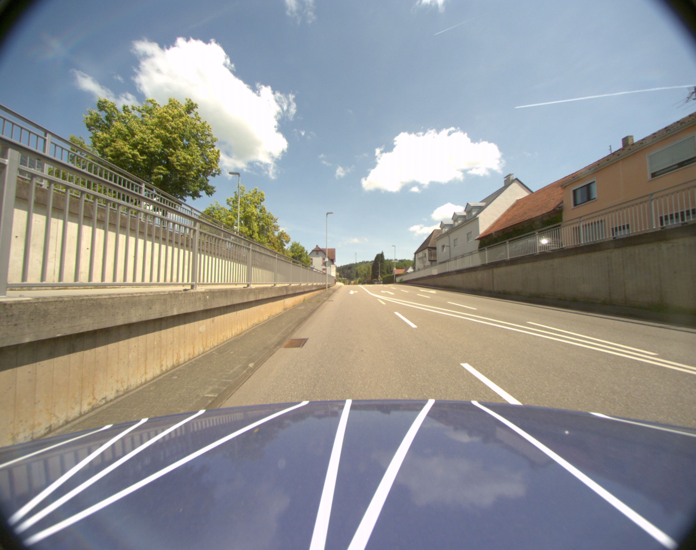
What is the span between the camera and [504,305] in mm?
12086

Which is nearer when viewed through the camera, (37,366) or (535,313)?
(37,366)

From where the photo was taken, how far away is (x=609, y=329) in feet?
22.1

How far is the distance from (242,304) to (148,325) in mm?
2779

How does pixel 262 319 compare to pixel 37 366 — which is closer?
pixel 37 366

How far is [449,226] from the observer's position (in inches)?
1612

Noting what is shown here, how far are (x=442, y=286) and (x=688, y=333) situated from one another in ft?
65.5

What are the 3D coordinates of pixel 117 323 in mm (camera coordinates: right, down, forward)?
(-2621, 517, 2761)

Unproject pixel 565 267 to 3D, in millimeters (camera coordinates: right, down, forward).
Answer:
(9895, -492, 11176)

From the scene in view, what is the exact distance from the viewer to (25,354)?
1970mm

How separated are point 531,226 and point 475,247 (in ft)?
30.5

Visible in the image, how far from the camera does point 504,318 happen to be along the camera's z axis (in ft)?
28.9

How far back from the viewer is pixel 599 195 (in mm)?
16542

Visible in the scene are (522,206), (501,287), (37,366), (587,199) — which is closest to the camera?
(37,366)

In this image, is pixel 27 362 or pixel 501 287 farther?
pixel 501 287

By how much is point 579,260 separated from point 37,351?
15169mm

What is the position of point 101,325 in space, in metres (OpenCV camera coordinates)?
(-2.64, 0.50, 2.59)

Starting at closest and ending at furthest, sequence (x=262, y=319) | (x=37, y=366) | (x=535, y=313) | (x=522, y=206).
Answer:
(x=37, y=366)
(x=262, y=319)
(x=535, y=313)
(x=522, y=206)

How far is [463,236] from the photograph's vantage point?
114 feet

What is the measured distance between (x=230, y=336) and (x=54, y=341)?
3.46m

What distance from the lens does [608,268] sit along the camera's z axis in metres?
9.33

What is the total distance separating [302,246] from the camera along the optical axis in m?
50.9

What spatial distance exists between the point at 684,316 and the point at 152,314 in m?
13.1
